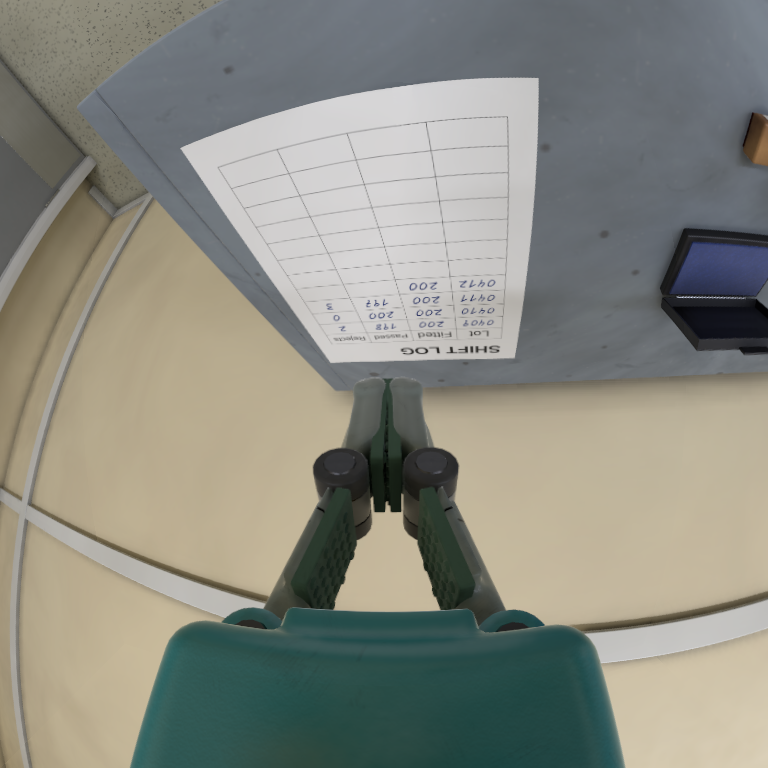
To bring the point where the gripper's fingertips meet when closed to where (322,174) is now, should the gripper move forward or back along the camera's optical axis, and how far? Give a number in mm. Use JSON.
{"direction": "forward", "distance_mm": 75}

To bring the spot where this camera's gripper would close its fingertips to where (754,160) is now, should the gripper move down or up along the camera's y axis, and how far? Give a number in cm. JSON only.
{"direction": "up", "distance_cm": 14.4}

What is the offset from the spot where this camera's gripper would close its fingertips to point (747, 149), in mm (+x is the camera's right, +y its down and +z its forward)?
(211, -152, -15)

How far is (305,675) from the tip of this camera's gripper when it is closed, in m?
0.098

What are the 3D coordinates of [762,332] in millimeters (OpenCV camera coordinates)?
(303, -41, 199)

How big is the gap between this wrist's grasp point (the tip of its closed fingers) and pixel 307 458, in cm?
41.1

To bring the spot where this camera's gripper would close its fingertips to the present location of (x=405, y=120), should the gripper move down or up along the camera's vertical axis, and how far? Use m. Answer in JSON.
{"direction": "up", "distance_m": 0.156}

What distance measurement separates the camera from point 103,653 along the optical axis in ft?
1.533

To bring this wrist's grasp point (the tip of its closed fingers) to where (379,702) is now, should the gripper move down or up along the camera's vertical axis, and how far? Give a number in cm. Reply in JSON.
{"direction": "down", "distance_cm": 2.7}

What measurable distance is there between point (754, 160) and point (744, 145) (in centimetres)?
1.3

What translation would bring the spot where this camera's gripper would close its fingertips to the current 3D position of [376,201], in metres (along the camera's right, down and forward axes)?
(-0.006, -0.132, 0.093)

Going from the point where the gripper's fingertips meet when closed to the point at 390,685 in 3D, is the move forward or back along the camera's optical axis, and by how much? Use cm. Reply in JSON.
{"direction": "back", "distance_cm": 9.5}

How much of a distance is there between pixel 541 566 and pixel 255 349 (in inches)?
21.56

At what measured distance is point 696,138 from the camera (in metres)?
0.137

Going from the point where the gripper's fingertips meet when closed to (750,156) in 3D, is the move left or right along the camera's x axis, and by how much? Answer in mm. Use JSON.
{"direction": "right", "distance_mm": 211}

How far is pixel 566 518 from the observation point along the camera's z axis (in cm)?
39.2

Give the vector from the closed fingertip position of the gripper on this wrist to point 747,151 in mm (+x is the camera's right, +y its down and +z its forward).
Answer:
(211, -151, -14)

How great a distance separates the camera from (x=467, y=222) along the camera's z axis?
23.7cm

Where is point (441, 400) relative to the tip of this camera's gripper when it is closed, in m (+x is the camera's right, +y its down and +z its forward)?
(0.074, 0.007, 0.365)
